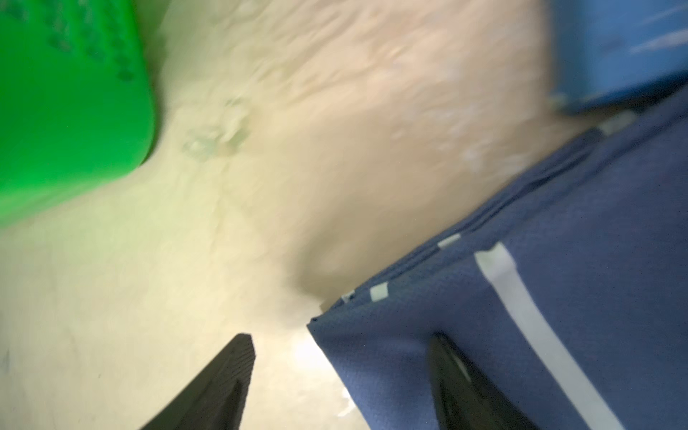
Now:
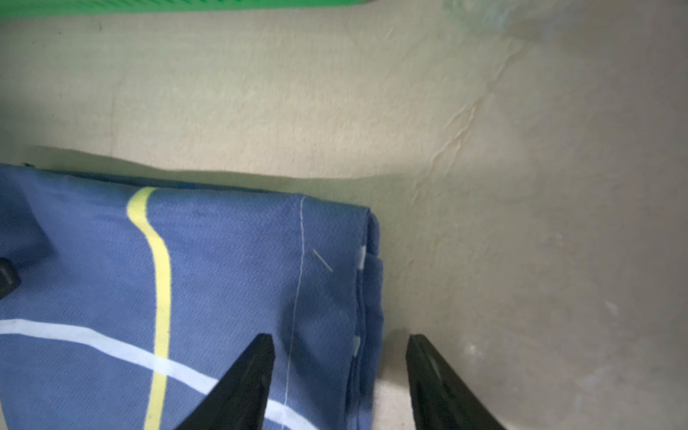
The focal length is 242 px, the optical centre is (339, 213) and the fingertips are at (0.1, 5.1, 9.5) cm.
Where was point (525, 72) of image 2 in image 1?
[234, 175]
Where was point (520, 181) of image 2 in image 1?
[258, 243]
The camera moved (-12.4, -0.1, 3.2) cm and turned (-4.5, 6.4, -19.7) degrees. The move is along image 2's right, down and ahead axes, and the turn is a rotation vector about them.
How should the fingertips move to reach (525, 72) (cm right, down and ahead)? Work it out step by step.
In image 1: (234, 175)
Lens distortion: small
Corrected for the turn = (234, 175) rotated by (4.5, -6.4, 19.7) degrees = (222, 112)
Disparity in x = 222 - 525 = -303 px
Pixels from centre = 222 - 339 = -117 px
Depth = (focal length · move right - pixels from centre · move ahead) / disparity = (242 · (-12.4) - (-117) · 3.2) / (-303) = (-3000.8 - (-374.4)) / (-303) = -2626.4 / (-303) = 8.7 cm
Right of the camera ≈ 6.7 cm
Down from the camera ≈ -4.7 cm
From the fingertips = (right, down, depth) - fingertips = (6.7, -4.7, 8.7) - (0.1, 5.1, 9.5) = (6.6, -9.8, -0.8) cm
Is that point where the fingertips would close? no
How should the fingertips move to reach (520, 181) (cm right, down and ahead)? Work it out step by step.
In image 1: (258, 243)
Lens distortion: small
Corrected for the turn = (258, 243) rotated by (4.5, -6.4, 19.7) degrees = (225, 190)
Disparity in x = 225 - 520 = -295 px
Pixels from centre = 225 - 339 = -114 px
Depth = (focal length · move right - pixels from centre · move ahead) / disparity = (242 · (-12.4) - (-114) · 3.2) / (-295) = (-3000.8 - (-364.8)) / (-295) = -2636 / (-295) = 8.9 cm
Right of the camera = (x - centre x) · depth / focal length = (520 - 339) · 8.9 / 242 = 6.7 cm
Down from the camera = (y - centre y) · depth / focal length = (181 - 213) · 8.9 / 242 = -1.2 cm
From the fingertips = (right, down, depth) - fingertips = (6.7, -1.2, 8.9) - (0.1, 5.1, 9.5) = (6.6, -6.3, -0.6) cm
Is that point where the fingertips would close? no
